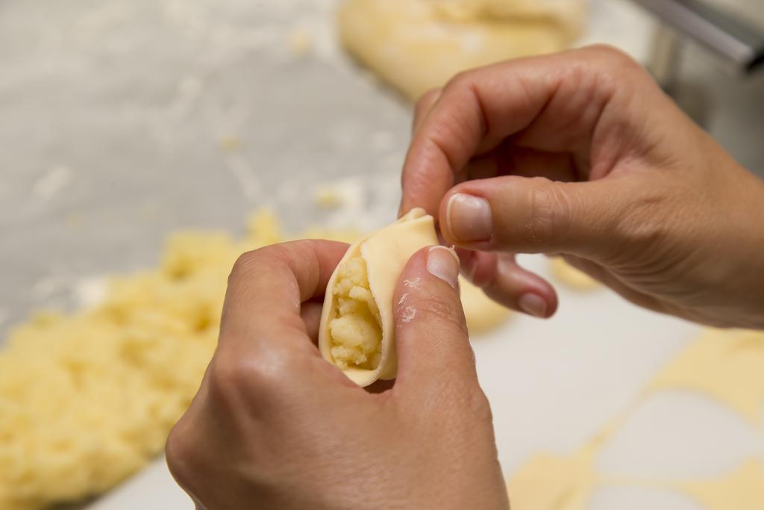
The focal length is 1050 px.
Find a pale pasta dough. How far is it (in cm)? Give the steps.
Position in the image: (371, 299)
Opposite edges: (343, 372), (413, 210)
Apparent span = √((413 - 343)² + (372 - 210)²) = 176 px
True span ≈ 5.6 cm
Distance = focal length × true span / apparent span = 1050 × 5.6 / 176 = 33.4 cm
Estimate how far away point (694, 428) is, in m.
0.46
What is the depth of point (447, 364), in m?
0.29
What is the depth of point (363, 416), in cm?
27.8
